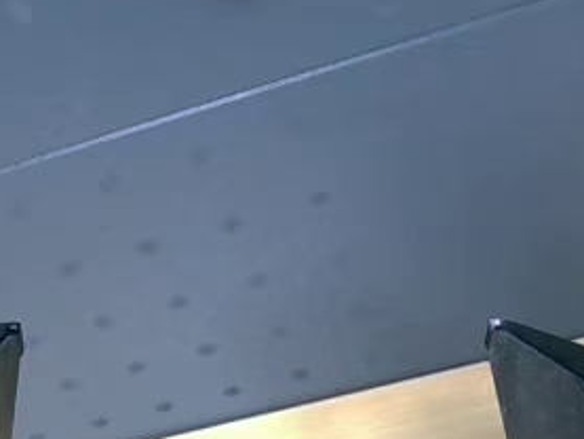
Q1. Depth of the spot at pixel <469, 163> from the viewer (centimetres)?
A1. 23.4 centimetres

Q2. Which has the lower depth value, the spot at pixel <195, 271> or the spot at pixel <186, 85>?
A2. The spot at pixel <186, 85>

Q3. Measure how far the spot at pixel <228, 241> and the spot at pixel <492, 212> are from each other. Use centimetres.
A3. 7.7 centimetres

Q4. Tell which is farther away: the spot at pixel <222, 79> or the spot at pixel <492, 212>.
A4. The spot at pixel <492, 212>

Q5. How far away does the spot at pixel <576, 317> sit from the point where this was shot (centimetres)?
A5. 28.1 centimetres

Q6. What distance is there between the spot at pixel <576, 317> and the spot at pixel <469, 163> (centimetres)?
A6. 8.2 centimetres

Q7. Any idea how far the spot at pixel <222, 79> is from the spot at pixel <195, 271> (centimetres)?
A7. 6.7 centimetres

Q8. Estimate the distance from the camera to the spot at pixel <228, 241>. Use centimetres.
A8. 24.5 centimetres

